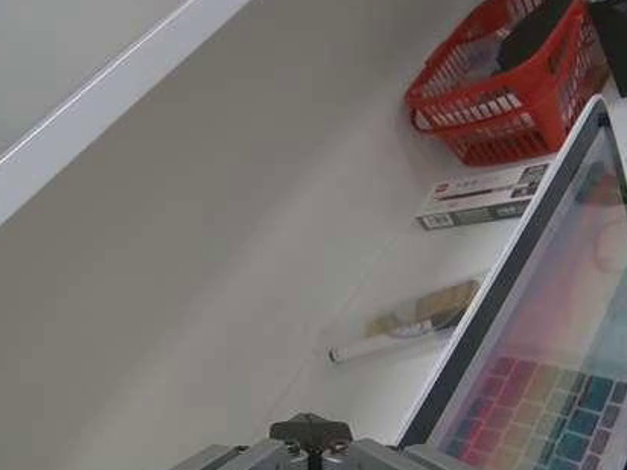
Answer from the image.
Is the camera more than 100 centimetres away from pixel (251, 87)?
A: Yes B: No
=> B
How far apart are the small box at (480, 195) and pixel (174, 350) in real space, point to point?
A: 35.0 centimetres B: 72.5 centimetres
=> A
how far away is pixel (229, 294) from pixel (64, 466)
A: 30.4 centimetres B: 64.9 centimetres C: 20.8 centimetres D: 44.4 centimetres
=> C
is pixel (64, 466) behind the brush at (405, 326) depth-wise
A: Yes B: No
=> B
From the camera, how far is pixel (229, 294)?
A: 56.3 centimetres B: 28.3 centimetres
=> A
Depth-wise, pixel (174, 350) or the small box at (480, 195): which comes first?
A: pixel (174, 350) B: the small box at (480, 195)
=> A
